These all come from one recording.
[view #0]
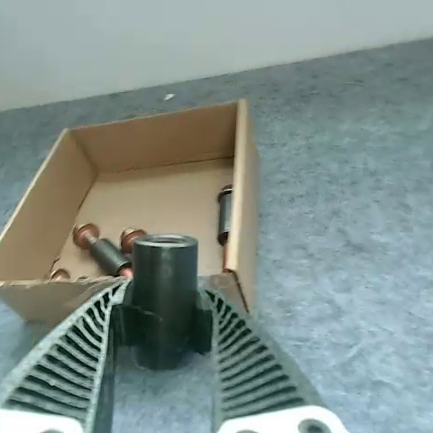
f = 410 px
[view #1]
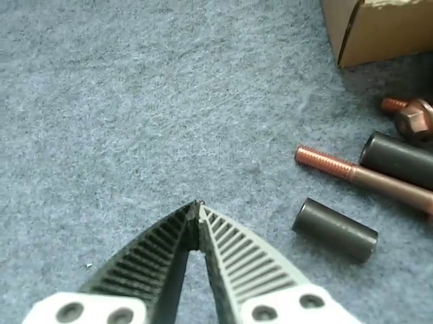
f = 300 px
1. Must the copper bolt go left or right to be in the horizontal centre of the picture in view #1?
left
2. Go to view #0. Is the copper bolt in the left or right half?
left
